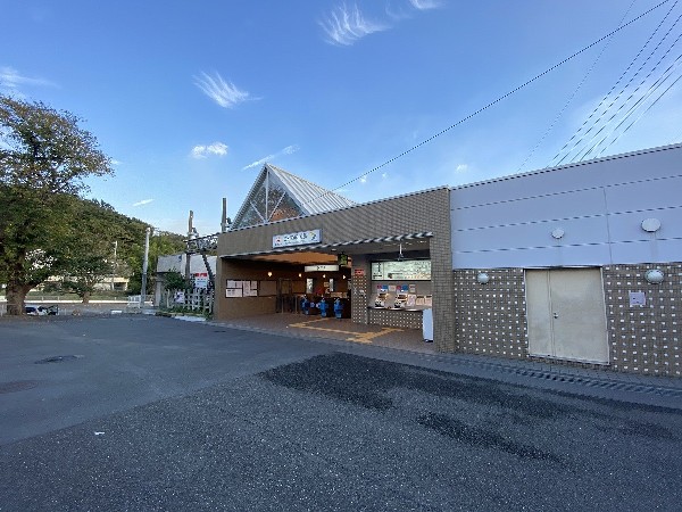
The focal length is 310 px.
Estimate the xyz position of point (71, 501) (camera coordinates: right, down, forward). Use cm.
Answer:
(-224, 203, 253)

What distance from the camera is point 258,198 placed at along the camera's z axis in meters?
16.0

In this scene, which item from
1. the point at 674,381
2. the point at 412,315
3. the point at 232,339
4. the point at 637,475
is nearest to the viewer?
the point at 637,475

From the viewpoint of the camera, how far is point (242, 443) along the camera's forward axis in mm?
3549

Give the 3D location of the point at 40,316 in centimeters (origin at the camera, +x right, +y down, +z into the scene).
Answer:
(-1706, 345, 1731)

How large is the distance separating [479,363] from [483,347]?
2.74ft

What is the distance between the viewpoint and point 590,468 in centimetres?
315

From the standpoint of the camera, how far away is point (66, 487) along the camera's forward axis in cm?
271

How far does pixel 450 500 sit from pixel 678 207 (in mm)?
7637

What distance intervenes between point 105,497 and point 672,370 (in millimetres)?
9409

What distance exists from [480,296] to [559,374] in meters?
2.44

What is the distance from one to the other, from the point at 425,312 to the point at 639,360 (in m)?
4.99

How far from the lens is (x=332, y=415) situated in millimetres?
4371

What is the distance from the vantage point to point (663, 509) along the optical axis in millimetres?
2541

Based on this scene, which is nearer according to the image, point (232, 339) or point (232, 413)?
point (232, 413)

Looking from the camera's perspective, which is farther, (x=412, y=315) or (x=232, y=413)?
(x=412, y=315)

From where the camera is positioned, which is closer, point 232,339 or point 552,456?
point 552,456

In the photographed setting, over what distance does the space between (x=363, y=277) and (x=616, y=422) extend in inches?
417

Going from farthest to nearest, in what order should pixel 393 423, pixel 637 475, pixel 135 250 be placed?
pixel 135 250, pixel 393 423, pixel 637 475

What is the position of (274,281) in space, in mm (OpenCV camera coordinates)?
(-4178, 1607, 19172)

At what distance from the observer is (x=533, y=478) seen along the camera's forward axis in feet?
9.68

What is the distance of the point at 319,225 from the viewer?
1201 centimetres

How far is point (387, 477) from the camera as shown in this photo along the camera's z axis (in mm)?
2934
